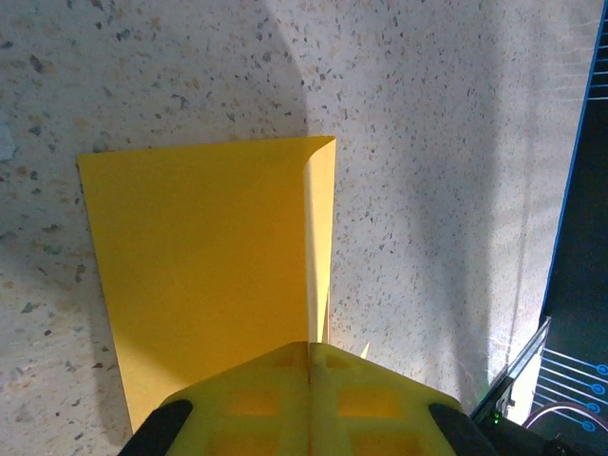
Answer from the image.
Find the depth of pixel (572,255).
=> 0.617 m.
Please tell me the depth of pixel (469,127) as seen from the camera.
=> 0.260 m.
How far back from the lens is pixel (284,157)?
=> 0.140 m.
How far from pixel (170,197) is pixel (516,329)?
=> 0.515 m.
Find the depth of pixel (170,197).
=> 0.111 m.
Give me the range from the camera to pixel (516,329).
=> 0.487 m.
Report the depth value at pixel (470,177).
=> 0.278 m.
What's the depth to pixel (102,218)?
=> 0.099 m.
